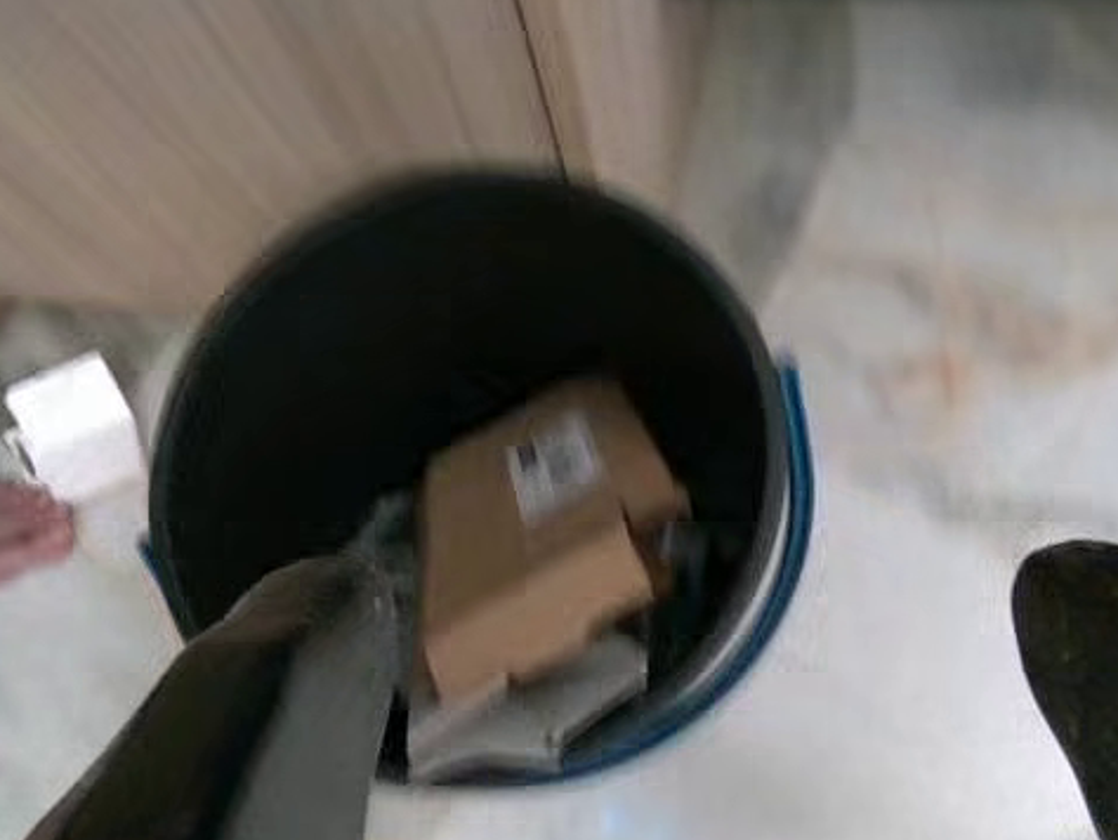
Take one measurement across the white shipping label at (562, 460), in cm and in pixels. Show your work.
Physical size ≈ 4.8 cm
Endpoints: (515, 488), (593, 443)
Apparent size = √((593 - 515)² + (488 - 443)²) = 90 px
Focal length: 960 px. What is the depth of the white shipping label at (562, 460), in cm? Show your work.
Distance from the camera = focal length · physical size / apparent size = 960 · 4.8 / 90 = 51.2 cm
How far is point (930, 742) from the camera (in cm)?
65.0
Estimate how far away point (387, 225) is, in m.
0.495
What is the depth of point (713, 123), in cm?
77.4
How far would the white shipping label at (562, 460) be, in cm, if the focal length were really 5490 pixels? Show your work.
Distance from the camera = focal length · physical size / apparent size = 5490 · 4.8 / 90 = 292.8 cm
